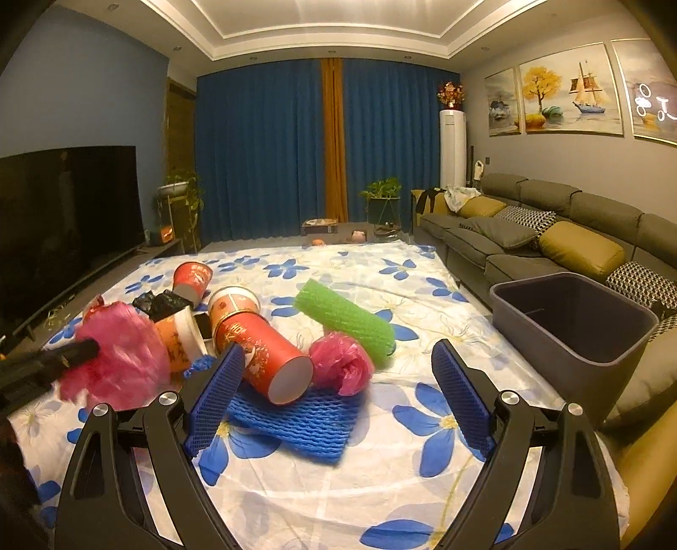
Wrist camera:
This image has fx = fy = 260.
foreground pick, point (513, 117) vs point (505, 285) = point (505, 285)
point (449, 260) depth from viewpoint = 1.96 metres
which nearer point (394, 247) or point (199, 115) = point (394, 247)
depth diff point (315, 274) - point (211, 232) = -2.68 metres
